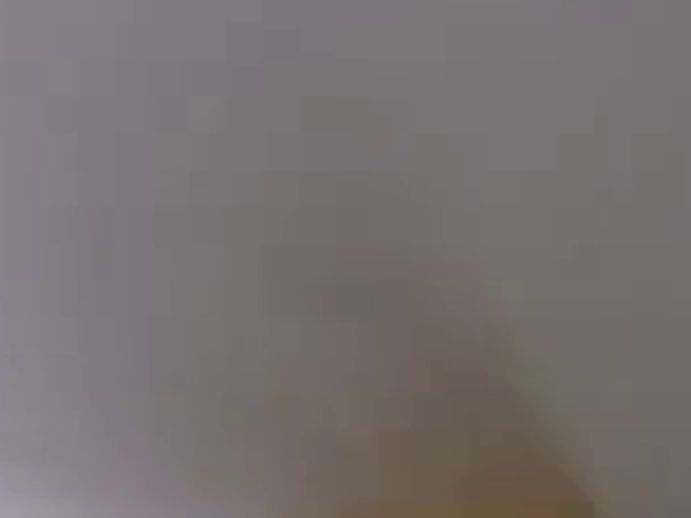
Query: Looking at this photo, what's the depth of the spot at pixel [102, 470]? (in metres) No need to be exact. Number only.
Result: 0.12
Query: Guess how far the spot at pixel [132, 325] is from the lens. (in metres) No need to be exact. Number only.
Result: 0.11
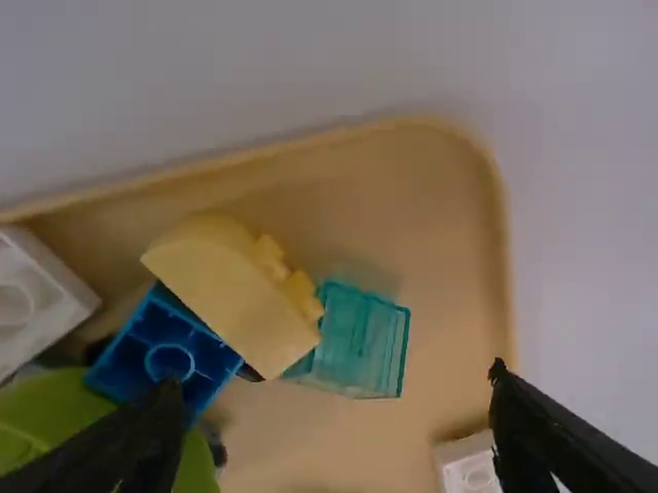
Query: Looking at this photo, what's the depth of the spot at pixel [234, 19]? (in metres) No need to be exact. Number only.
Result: 0.11
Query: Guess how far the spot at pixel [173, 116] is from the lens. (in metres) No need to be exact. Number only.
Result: 0.12
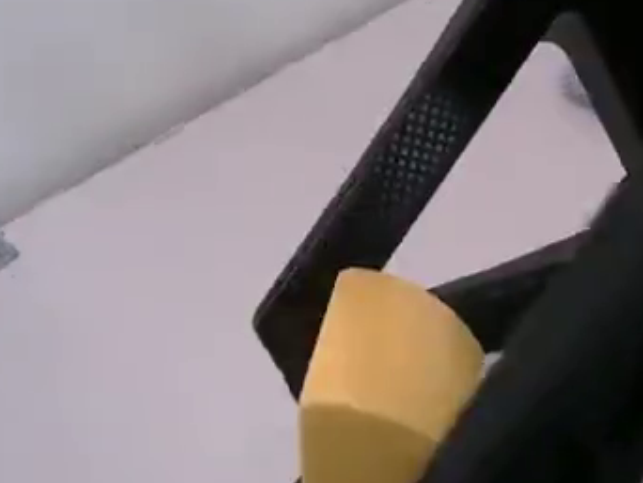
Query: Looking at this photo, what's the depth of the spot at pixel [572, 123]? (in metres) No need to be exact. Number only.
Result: 0.47
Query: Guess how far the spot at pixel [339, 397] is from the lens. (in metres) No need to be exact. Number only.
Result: 0.07
